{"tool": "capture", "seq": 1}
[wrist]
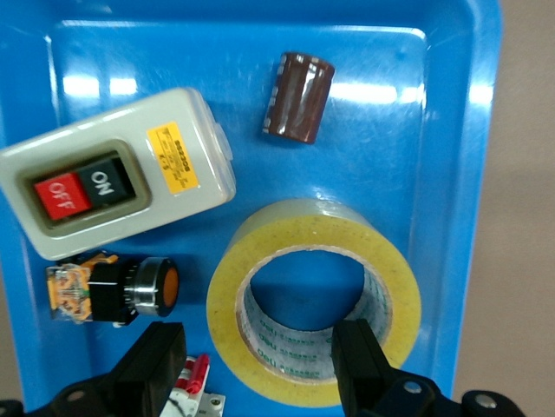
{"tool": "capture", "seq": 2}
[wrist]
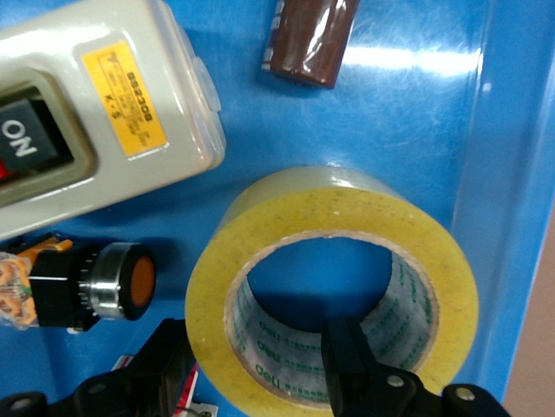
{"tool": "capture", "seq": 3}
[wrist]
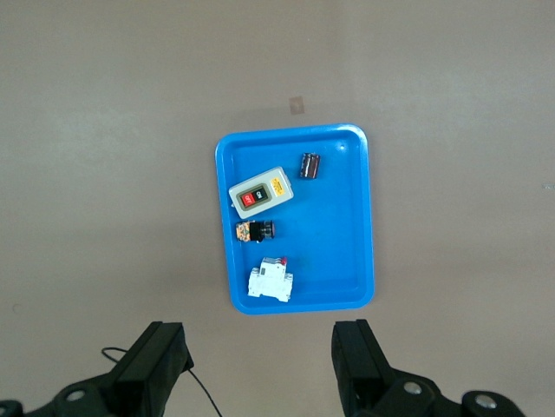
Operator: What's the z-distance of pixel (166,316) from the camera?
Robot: Approximately 666 mm.
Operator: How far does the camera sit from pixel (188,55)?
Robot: 588 mm, roughly.
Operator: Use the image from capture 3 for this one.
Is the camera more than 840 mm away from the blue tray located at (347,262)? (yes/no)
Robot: No
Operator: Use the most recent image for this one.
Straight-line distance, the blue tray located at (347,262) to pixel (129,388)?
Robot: Close to 509 mm.
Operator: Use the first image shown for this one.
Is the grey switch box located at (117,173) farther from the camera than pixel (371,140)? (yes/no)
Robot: No
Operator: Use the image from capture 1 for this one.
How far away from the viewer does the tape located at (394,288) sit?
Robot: The depth is 172 mm.
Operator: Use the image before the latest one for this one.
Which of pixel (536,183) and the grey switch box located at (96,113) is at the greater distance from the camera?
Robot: That's pixel (536,183).
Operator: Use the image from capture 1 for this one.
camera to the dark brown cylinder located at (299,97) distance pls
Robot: Maybe 172 mm.
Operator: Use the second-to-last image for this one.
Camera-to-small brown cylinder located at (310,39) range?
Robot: 119 mm from the camera.
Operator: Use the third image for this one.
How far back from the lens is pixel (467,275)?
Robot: Pixel (467,275) sits about 628 mm away.
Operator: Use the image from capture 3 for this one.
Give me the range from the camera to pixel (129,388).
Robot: I'd say 166 mm.
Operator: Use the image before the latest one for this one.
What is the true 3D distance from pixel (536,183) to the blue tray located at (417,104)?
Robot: Straight line: 57 mm.
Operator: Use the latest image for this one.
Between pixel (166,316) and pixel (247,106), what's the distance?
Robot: Roughly 435 mm in a straight line.
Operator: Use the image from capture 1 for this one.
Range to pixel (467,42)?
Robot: Pixel (467,42) sits about 169 mm away.
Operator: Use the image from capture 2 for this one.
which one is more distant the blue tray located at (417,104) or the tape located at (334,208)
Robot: Looks like the blue tray.
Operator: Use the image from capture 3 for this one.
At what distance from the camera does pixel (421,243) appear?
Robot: Pixel (421,243) sits about 622 mm away.
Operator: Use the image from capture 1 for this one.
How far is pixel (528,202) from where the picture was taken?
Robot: Close to 214 mm.
